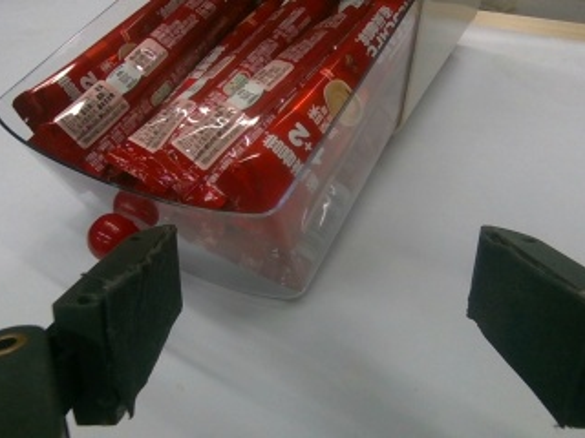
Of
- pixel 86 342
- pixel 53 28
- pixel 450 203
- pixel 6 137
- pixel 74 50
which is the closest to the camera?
pixel 86 342

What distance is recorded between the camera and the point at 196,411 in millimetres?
127

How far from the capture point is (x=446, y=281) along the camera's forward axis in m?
0.155

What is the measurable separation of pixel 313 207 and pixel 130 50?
107mm

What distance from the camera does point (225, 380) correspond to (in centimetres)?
13.3

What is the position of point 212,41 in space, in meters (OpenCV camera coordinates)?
(-0.037, -0.083, 0.183)

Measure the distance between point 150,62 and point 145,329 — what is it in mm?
123

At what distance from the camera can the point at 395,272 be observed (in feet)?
0.523

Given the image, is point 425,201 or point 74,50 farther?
point 425,201

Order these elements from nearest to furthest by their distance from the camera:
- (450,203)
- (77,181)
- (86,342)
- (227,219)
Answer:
(86,342) → (227,219) → (77,181) → (450,203)

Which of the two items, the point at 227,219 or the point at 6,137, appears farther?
the point at 6,137

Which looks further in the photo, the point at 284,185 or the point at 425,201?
the point at 425,201

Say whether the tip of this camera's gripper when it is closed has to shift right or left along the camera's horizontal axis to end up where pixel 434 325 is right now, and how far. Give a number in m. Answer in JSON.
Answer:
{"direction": "right", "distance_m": 0.043}

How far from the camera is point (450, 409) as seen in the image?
12.4 cm

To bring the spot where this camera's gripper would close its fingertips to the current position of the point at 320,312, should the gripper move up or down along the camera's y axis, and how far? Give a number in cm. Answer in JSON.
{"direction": "down", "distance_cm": 2.9}

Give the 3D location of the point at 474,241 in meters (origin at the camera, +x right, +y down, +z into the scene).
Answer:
(0.077, 0.010, 0.168)

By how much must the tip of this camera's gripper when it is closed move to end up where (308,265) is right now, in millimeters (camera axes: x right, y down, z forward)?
(-2, 10, 30)

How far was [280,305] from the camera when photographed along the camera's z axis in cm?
15.1

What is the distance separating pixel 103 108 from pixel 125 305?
0.105 metres

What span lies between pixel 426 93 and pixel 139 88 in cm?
17.3

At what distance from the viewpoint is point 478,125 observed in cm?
22.4

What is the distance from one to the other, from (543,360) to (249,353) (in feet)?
0.303

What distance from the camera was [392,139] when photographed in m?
0.218

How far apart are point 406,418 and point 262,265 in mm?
66

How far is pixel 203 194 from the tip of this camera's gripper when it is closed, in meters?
0.037

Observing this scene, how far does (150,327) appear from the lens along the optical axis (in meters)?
0.078

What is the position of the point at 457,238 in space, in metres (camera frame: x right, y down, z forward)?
(0.071, 0.008, 0.170)
